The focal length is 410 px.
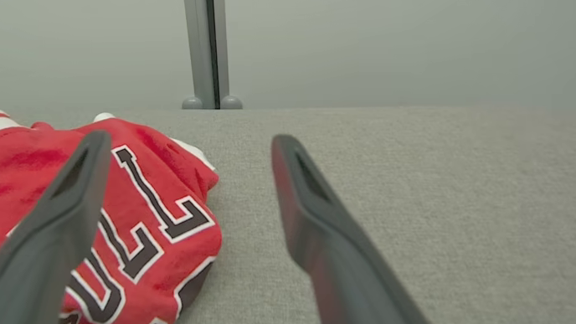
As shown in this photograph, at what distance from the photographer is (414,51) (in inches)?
26.88

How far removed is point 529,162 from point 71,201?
0.361 m

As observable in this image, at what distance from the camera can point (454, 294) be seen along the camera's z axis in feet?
0.811

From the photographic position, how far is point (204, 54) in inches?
26.67

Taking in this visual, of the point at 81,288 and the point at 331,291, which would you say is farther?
the point at 81,288

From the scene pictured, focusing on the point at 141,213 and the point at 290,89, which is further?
the point at 290,89

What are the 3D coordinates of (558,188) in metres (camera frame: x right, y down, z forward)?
(0.186, 0.017, 0.332)

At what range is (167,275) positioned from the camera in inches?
7.95

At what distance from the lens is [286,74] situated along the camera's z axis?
700 mm

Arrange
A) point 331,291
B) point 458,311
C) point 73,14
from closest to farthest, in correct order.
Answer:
point 331,291, point 458,311, point 73,14

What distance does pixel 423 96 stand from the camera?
0.725m

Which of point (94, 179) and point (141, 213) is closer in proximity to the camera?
point (94, 179)

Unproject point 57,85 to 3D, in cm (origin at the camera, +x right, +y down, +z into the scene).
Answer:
(-42.9, -14.1, 69.1)

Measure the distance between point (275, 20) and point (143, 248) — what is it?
0.525m

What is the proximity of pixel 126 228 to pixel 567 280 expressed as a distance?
9.49 inches

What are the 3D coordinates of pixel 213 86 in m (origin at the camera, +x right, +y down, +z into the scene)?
(-0.133, -0.136, 0.725)

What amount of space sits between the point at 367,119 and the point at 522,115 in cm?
14.2

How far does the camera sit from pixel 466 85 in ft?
2.346

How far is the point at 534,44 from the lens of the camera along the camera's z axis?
67.9cm

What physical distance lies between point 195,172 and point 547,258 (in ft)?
0.694

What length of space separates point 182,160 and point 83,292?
0.110 metres

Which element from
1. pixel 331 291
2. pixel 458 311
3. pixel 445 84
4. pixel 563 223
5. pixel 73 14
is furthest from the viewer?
pixel 445 84

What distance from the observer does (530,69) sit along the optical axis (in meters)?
0.700
